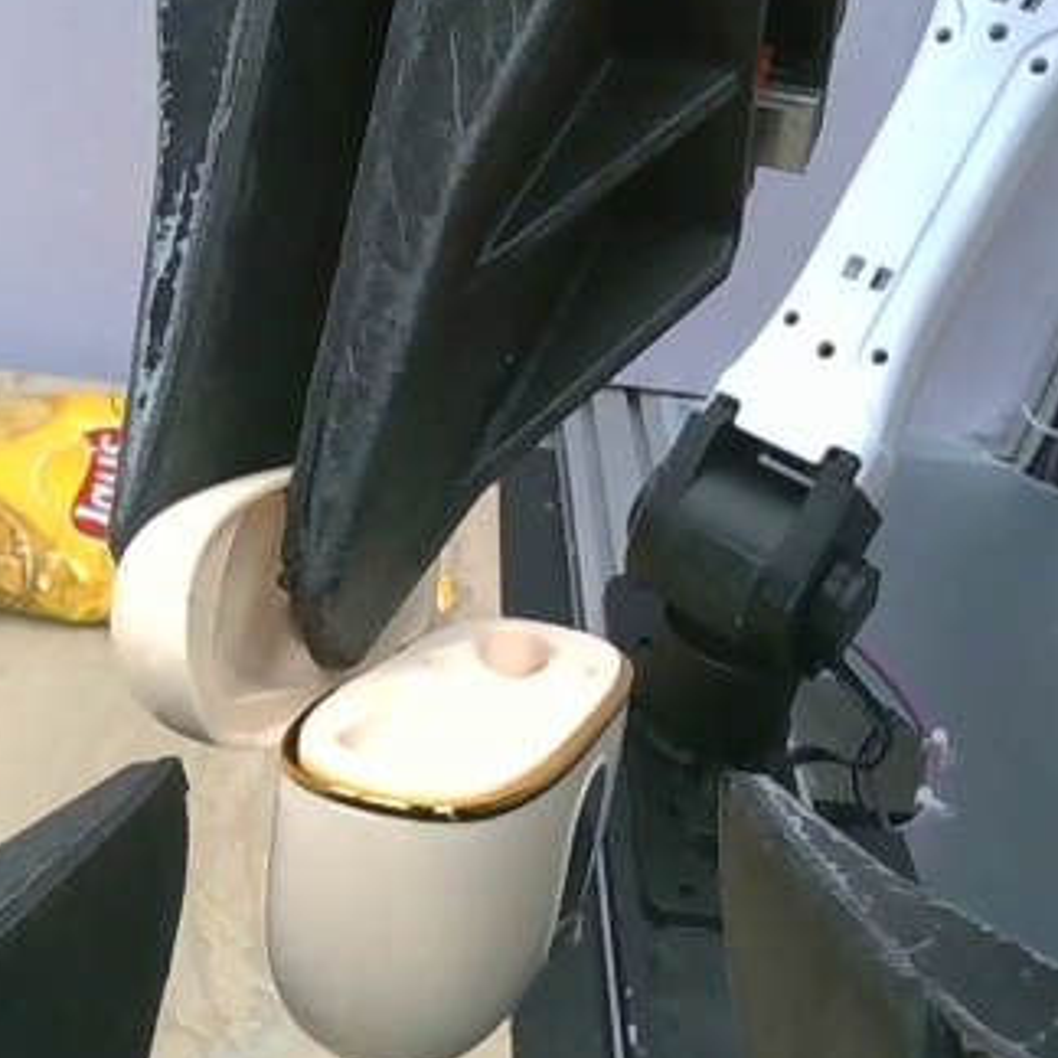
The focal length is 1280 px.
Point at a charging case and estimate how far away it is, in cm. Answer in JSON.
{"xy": [442, 795], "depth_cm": 9.7}
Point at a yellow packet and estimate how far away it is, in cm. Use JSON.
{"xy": [8, 530], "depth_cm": 55.3}
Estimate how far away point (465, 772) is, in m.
0.10
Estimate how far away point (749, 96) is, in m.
0.14
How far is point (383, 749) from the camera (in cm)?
10.3
